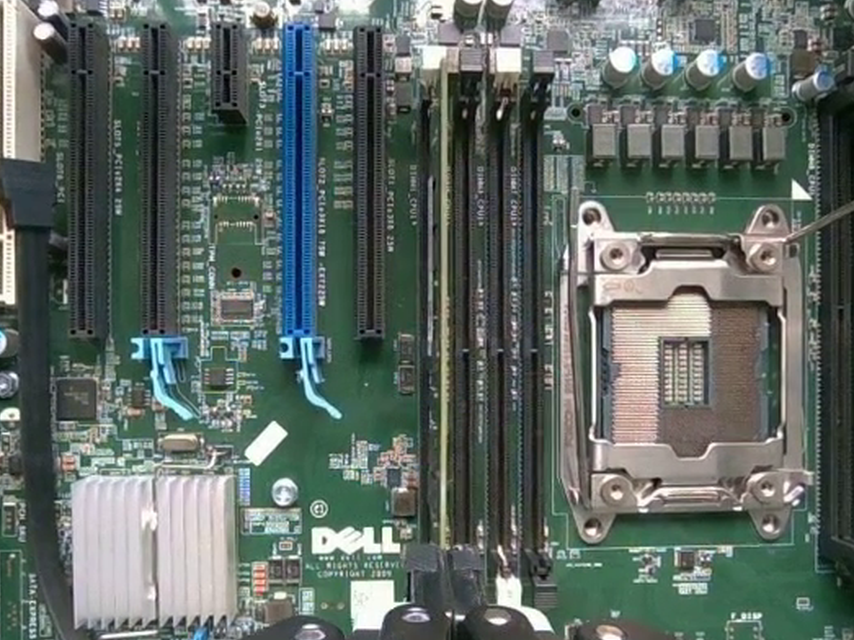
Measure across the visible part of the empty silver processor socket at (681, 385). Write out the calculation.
Physical span ≈ 8.3 cm
Endpoints: (679, 234), (684, 511)
Apparent span = √((684 - 679)² + (511 - 234)²) = 277 px
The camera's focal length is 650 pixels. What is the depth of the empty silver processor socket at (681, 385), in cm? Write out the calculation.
Distance from the camera = focal length × physical span / apparent span = 650 × 8.3 / 277 = 19.5 cm
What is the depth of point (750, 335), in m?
0.195
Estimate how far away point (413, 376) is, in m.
0.193
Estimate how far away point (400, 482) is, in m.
0.193
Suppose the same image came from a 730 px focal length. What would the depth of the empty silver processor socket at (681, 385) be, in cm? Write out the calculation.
Distance from the camera = focal length × physical span / apparent span = 730 × 8.3 / 277 = 21.9 cm
